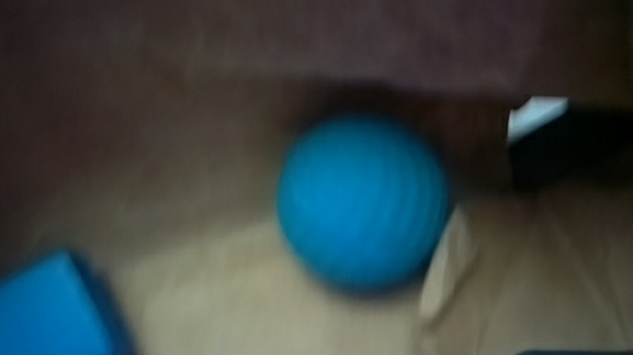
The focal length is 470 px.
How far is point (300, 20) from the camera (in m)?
0.08
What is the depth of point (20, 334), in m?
0.10
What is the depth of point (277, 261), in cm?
12.3
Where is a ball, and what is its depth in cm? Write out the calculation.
Pixel: (361, 197)
Edge pixels: (325, 281), (396, 124)
Apparent span = sqrt((396 - 325)^2 + (281 - 124)^2) = 172 px
Real span: about 3.7 cm
Depth = focal length * real span / apparent span = 470 * 3.7 / 172 = 10.1 cm
